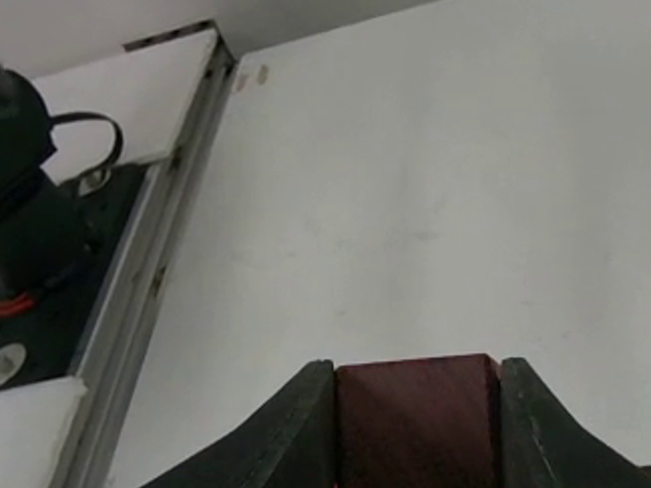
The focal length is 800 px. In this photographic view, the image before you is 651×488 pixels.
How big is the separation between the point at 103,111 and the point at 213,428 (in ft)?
1.269

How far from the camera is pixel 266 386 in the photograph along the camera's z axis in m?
0.404

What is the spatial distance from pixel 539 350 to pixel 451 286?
67 mm

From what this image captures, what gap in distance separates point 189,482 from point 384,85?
1.662 ft

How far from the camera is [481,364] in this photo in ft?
0.465

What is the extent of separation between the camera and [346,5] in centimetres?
74.7

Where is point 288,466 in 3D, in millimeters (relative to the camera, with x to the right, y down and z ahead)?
(-5, 28, 101)

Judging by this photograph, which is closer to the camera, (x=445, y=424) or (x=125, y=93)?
(x=445, y=424)

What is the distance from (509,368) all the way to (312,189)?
1.278ft

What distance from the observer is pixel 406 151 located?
19.84 inches

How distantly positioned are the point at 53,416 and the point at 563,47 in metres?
0.386

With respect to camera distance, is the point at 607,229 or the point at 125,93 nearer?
the point at 607,229

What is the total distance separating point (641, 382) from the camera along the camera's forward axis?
1.038 ft

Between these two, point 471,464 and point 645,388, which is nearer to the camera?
point 471,464

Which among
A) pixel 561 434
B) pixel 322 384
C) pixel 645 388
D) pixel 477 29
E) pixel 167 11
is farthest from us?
pixel 167 11

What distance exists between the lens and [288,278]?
1.506 feet

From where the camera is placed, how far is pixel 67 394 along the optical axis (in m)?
0.454

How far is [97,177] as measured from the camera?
61.5 centimetres

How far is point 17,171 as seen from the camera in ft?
1.551

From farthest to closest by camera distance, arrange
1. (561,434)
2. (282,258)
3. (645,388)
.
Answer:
(282,258) > (645,388) > (561,434)

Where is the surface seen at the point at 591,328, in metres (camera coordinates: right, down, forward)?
(0.121, 0.038, 0.348)

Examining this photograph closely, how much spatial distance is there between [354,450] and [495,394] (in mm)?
27

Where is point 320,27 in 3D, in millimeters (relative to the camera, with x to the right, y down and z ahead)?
(-3, -204, 764)
